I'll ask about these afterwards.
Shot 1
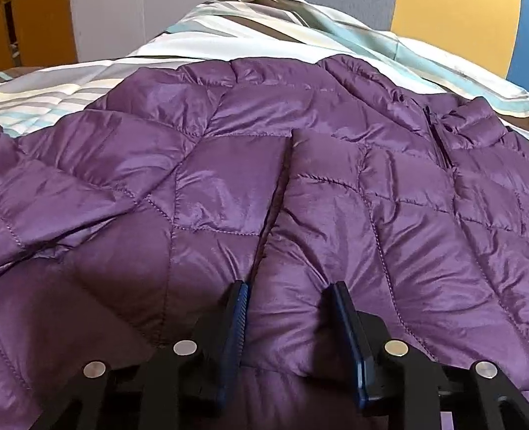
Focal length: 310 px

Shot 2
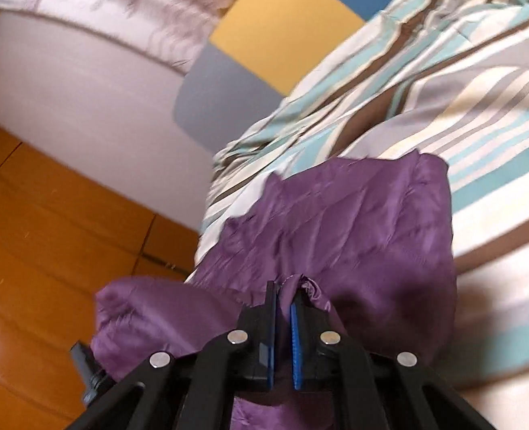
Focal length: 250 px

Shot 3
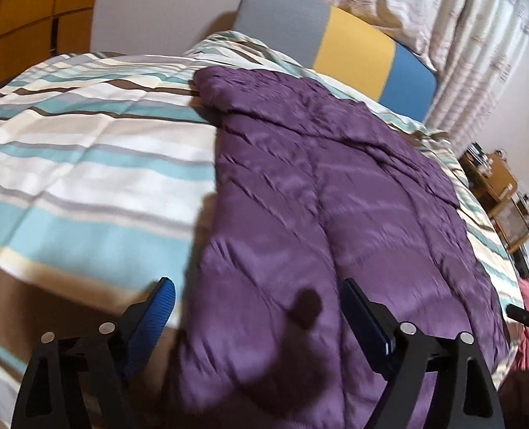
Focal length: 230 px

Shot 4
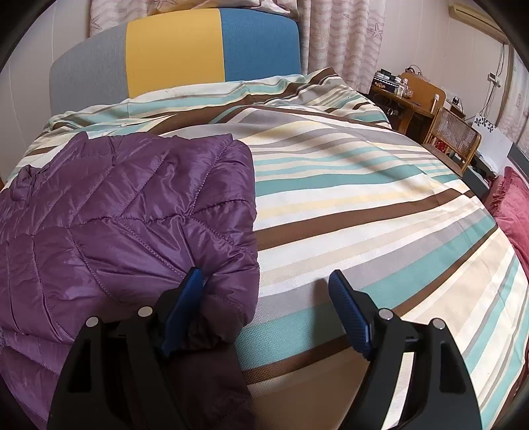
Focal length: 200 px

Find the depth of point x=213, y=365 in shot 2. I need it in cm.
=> 6.2 centimetres from the camera.
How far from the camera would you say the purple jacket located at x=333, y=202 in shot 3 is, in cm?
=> I'd say 17.8 centimetres.
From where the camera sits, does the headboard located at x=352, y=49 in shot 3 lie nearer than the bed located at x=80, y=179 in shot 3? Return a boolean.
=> false
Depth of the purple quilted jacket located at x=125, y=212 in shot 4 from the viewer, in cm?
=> Its depth is about 12.5 centimetres.
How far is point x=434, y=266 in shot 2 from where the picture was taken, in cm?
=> It's roughly 13.2 centimetres from the lens.
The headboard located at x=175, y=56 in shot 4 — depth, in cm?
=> Maybe 51.9 centimetres.
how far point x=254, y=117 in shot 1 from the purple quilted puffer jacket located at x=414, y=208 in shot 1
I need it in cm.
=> That's roughly 10.6 centimetres.
